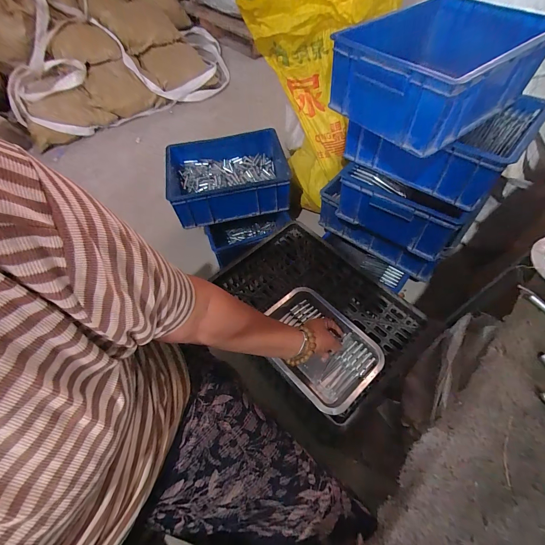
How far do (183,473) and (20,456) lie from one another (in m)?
0.225

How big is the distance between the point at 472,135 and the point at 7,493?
2.629 ft

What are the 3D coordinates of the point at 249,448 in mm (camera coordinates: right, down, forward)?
(-32, 240, 389)

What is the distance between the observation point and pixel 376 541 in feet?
0.749

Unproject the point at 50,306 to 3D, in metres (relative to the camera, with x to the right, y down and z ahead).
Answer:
(-0.156, 0.024, 0.200)

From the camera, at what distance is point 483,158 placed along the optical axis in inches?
20.32

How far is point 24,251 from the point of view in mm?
174

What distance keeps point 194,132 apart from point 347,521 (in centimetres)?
200.2

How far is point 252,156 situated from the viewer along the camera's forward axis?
113.0cm

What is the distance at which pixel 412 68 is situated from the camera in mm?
427

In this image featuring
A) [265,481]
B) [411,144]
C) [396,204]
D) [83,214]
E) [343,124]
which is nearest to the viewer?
[83,214]

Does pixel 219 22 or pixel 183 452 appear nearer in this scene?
pixel 183 452

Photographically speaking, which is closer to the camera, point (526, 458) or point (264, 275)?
point (526, 458)

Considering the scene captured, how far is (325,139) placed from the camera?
0.953 meters

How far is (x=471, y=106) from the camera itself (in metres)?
0.481

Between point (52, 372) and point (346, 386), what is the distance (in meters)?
0.527

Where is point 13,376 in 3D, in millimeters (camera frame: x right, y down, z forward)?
(-172, 69, 190)

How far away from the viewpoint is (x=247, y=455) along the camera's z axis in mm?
383

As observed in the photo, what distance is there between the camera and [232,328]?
43.2 centimetres

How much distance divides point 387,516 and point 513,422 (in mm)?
146

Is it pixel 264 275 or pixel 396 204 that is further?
pixel 264 275

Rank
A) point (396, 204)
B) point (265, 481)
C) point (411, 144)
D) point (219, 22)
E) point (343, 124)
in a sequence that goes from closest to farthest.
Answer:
1. point (265, 481)
2. point (411, 144)
3. point (396, 204)
4. point (343, 124)
5. point (219, 22)

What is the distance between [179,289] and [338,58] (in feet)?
1.651
